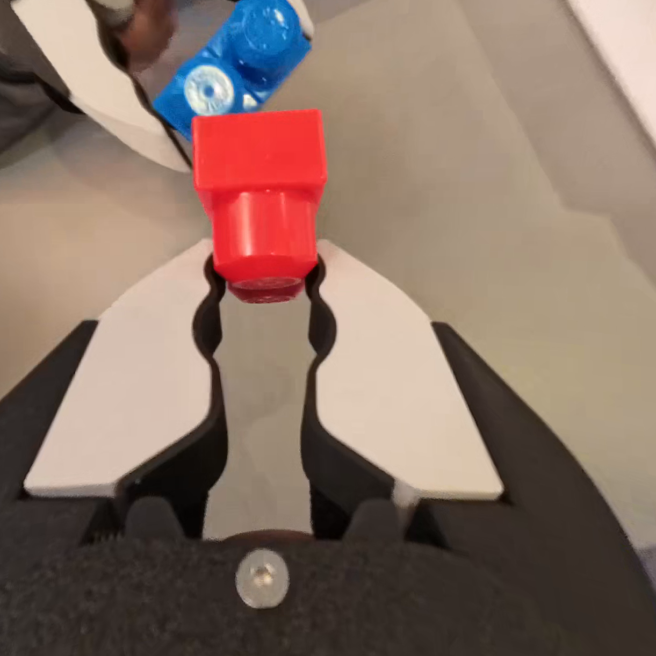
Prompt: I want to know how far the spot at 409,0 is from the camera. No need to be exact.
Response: 31 cm

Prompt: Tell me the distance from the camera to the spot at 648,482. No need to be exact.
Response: 28 cm

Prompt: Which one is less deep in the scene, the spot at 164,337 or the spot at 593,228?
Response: the spot at 164,337

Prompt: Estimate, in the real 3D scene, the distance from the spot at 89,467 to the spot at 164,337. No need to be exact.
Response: 3 cm

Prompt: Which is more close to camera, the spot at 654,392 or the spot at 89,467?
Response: the spot at 89,467

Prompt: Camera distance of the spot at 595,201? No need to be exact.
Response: 29 cm

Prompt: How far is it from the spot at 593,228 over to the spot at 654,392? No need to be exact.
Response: 10 cm

